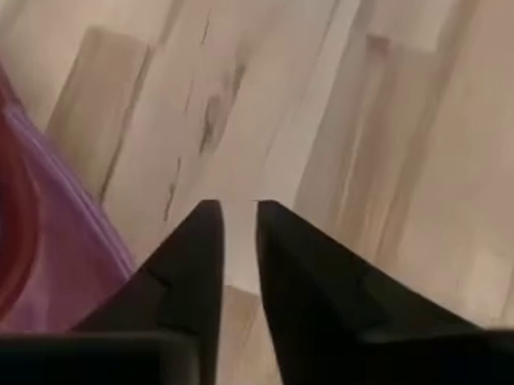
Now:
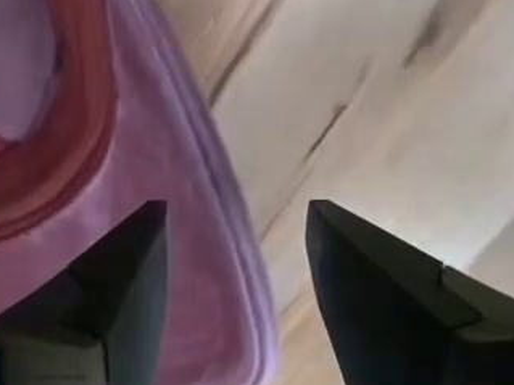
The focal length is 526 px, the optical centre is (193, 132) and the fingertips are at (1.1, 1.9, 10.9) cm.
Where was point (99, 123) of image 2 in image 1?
[30, 230]
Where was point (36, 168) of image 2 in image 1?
out of view
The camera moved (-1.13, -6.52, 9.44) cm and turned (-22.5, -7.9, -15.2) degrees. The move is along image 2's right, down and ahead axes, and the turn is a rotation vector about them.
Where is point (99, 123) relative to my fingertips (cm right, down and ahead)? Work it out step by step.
Match in image 1: (30, 230)
Lens distortion: small
With the camera's turn undone = (30, 230) rotated by (22.5, 7.9, 15.2) degrees = (112, -13)
Shift in y = -13 - 123 = -136 px
Pixels from centre = -13 - 132 = -145 px
Depth = (focal length × move down - pixels from centre × move ahead) / shift = (526 × (-6.52) - (-145) × 9.44) / (-136) = (-3429.52 - (-1368.8)) / (-136) = -2060.72 / (-136) = 15.2 cm
Right of the camera = (x - centre x) × depth / focal length = (99 - 193) × 15.2 / 526 = -2.7 cm
Down from the camera = (y - centre y) × depth / focal length = (123 - 132) × 15.2 / 526 = -0.3 cm
Offset = (right, down, depth) - fingertips = (-2.7, -0.3, 15.2) - (1.1, 1.9, 10.9) = (-3.8, -2.2, 4.3) cm
Would the fingertips close on that exact spot? no
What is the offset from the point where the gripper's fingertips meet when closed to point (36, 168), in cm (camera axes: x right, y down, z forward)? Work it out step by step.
Match in image 1: out of view, so can't triangulate
Depth ≈ 15.8 cm
Right of the camera = (x - centre x) × depth / focal length = (36 - 193) × 15.8 / 526 = -4.7 cm
Down from the camera = (y - centre y) × depth / focal length = (168 - 132) × 15.8 / 526 = 1.1 cm
Offset = (right, down, depth) - fingertips = (-4.7, 1.1, 15.8) - (1.1, 1.9, 10.9) = (-5.8, -0.8, 4.9) cm
Would the fingertips close on that exact spot? no
